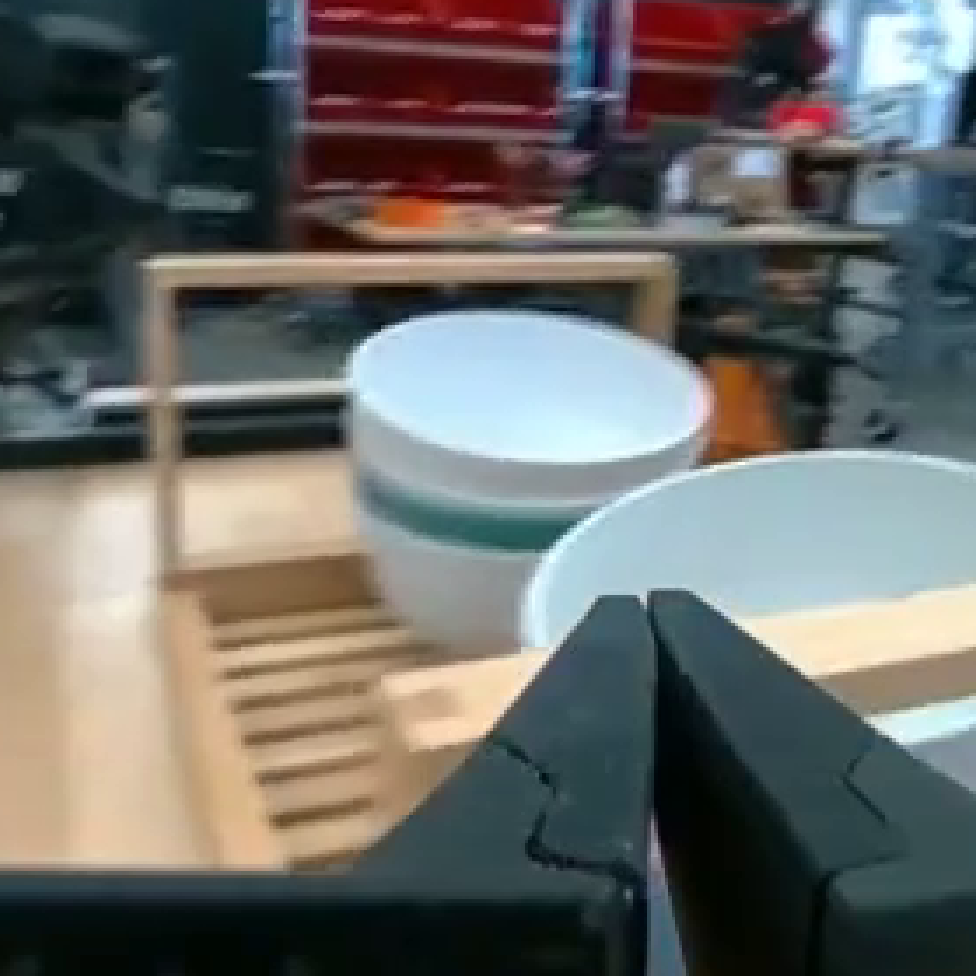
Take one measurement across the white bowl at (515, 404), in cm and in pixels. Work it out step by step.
True size ≈ 14.5 cm
Opposite edges: (350, 401), (706, 414)
Size in the image = √((706 - 350)² + (414 - 401)²) = 356 px
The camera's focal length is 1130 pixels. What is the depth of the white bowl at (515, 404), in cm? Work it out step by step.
Depth = focal length × true size / size in the image = 1130 × 14.5 / 356 = 46.0 cm
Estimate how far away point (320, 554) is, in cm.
54.0
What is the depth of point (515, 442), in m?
0.50
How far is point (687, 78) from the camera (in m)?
4.43
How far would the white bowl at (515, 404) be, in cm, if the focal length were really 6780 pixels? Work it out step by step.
Depth = focal length × true size / size in the image = 6780 × 14.5 / 356 = 276.2 cm
